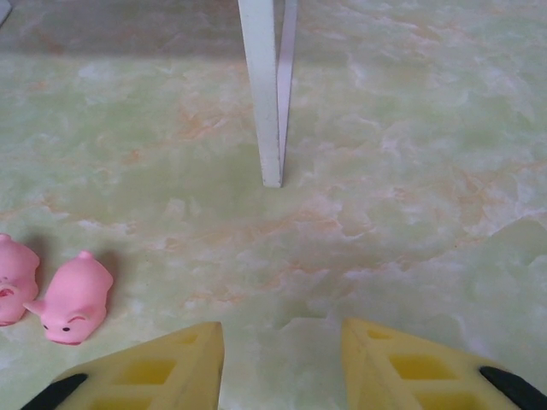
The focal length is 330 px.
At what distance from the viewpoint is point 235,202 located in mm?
225

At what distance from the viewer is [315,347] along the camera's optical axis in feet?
0.603

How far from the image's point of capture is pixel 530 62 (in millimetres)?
279

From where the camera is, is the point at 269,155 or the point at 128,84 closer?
the point at 269,155

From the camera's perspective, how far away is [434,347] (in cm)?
7.2

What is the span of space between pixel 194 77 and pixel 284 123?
0.303 ft

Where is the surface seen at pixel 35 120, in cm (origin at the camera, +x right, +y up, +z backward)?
(-19.2, 6.8, -26.3)

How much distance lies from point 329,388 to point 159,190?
16.3 centimetres

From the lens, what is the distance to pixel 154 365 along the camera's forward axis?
6.9cm

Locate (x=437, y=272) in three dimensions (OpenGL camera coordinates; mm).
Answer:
(98, -40, -201)

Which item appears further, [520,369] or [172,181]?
[172,181]

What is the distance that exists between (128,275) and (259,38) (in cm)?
15.8

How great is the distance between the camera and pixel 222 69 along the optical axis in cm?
28.4

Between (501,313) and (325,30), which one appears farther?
(325,30)

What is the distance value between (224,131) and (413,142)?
141mm

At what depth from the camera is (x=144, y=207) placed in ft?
0.741

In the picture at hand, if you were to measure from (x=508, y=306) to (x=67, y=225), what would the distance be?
280mm

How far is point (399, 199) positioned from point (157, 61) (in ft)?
0.768

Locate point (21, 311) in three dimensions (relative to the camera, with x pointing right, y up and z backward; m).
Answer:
(-0.145, -0.061, -0.188)

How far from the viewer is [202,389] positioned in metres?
0.071

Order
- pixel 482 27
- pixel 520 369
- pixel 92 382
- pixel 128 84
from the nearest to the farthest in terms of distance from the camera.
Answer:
pixel 92 382, pixel 520 369, pixel 128 84, pixel 482 27

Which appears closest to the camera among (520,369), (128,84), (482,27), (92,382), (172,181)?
(92,382)

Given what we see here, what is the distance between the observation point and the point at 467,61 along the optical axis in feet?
0.923
